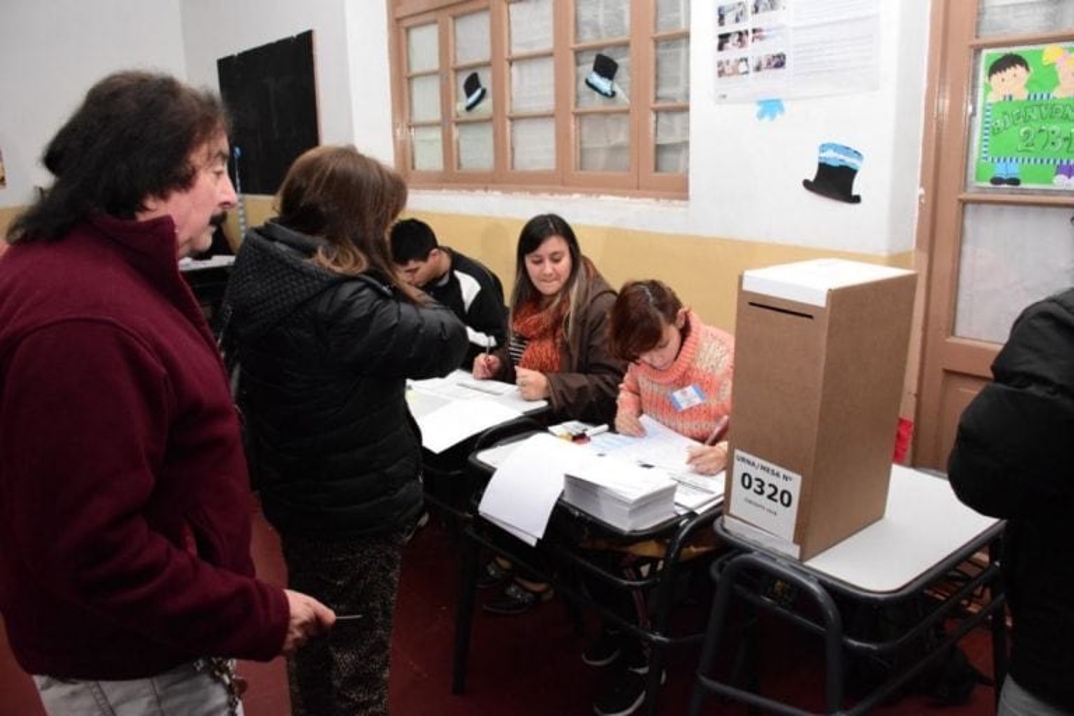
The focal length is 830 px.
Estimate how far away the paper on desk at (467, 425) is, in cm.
226.8
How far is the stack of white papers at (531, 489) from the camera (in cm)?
174.9
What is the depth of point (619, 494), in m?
1.621
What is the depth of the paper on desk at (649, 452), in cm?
190.5
